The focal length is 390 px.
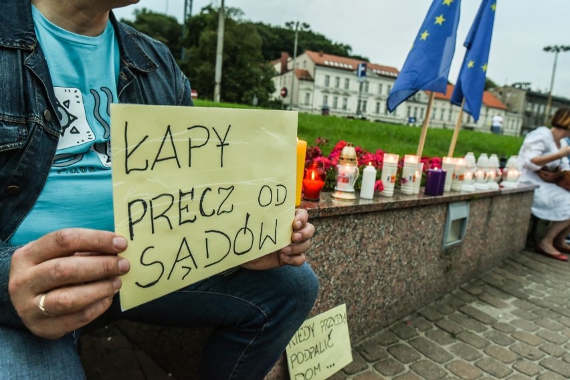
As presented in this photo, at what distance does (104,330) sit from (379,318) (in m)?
1.71

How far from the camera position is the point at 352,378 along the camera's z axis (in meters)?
2.09

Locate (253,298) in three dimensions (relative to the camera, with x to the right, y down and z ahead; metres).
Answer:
(-0.10, 0.35, 1.24)

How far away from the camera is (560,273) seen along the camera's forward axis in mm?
4164

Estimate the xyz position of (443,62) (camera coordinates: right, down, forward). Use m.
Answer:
(1.34, -1.08, 3.26)

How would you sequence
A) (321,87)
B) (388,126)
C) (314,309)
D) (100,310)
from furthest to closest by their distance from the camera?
1. (321,87)
2. (388,126)
3. (314,309)
4. (100,310)

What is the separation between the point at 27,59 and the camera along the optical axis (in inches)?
40.1

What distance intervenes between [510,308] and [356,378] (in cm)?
182

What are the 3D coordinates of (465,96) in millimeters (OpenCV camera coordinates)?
(1768, -915, 3771)

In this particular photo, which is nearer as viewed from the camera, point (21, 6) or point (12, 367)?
point (12, 367)

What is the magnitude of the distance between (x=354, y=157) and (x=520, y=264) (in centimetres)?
320

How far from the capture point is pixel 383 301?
2.57 m

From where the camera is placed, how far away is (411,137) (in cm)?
1077

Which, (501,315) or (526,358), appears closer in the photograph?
(526,358)

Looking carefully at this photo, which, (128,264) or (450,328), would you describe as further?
(450,328)

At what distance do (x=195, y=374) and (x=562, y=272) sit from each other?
419 cm

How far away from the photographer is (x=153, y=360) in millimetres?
2041

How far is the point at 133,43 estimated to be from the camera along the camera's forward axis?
53.1 inches

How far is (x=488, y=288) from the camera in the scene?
11.7 ft

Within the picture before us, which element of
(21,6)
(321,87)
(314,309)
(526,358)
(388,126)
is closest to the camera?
(21,6)

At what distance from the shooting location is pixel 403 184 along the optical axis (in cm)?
276

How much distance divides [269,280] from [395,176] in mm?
1562

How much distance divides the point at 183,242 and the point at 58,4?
79cm
